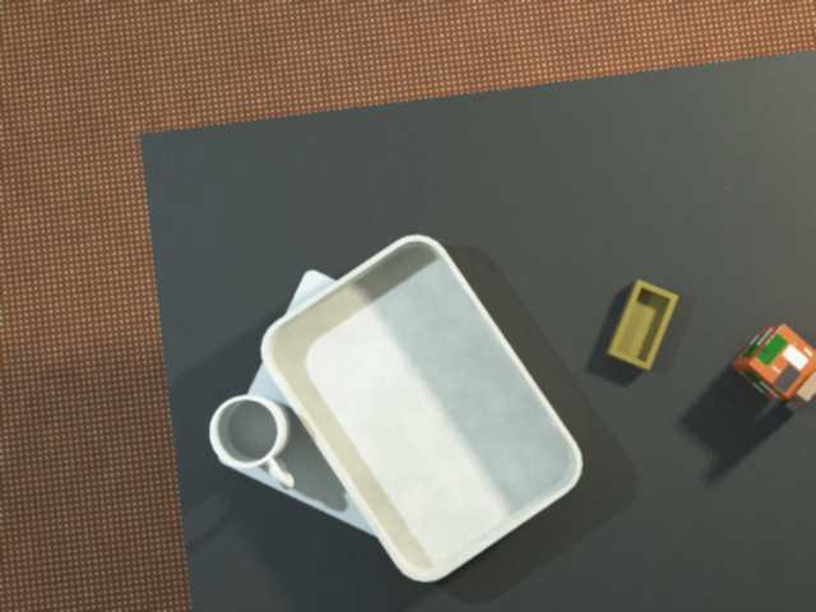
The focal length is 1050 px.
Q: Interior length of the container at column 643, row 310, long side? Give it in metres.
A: 0.07 m
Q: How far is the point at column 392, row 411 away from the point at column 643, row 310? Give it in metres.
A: 0.29 m
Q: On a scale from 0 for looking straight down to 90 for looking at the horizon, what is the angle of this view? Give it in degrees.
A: 5 deg
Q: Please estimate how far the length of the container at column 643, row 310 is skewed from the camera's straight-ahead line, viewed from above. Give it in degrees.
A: 20 deg
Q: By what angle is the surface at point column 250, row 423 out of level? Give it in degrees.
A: 0 deg
